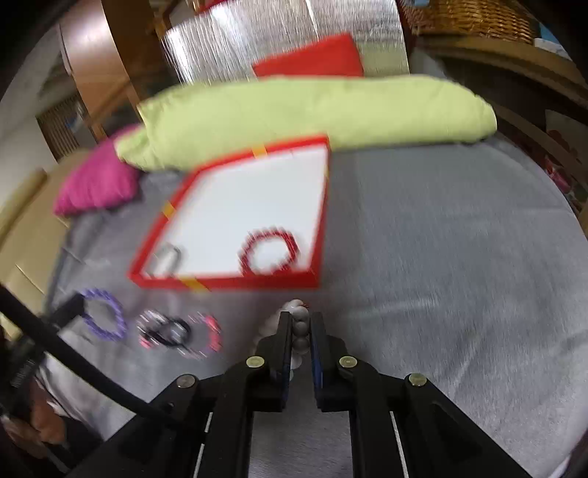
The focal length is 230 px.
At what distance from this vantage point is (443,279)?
16.2 cm

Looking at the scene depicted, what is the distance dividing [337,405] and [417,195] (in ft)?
0.812

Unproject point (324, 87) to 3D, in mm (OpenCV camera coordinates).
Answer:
(47, -301, 311)

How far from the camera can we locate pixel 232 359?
0.551 ft

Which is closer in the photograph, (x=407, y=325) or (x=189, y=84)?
(x=407, y=325)

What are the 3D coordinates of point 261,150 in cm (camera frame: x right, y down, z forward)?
(-6.4, -19.3, 36.4)

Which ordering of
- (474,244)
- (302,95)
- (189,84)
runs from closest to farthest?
(474,244) < (302,95) < (189,84)

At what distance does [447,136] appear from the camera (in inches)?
11.01

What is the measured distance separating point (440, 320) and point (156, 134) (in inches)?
22.88

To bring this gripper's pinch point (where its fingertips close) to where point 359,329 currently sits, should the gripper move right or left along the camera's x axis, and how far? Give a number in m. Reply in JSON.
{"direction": "right", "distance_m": 0.044}

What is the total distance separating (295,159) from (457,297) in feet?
0.996

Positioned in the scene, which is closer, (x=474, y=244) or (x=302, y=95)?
(x=474, y=244)

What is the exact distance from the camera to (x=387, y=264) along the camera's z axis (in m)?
0.187

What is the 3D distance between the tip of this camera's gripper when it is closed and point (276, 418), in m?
0.078

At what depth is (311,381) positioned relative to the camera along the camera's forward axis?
0.143 metres

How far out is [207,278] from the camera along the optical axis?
0.664 feet

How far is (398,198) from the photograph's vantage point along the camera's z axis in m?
0.238

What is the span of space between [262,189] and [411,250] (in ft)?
0.698

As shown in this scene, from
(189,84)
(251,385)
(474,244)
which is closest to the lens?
(251,385)

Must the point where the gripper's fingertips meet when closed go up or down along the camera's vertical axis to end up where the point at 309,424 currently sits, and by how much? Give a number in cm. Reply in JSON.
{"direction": "down", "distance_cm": 7.5}

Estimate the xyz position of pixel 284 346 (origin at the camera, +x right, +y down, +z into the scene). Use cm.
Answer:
(-0.6, 3.6, 8.9)

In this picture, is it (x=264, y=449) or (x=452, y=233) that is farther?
(x=452, y=233)

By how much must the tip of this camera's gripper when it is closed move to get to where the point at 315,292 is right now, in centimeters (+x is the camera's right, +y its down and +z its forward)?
(1.4, -0.9, 5.9)

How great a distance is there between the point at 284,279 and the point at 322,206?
0.312 ft

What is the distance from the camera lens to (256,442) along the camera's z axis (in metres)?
0.121

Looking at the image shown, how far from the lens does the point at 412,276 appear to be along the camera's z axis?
0.173 m

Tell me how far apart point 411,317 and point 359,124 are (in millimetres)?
301
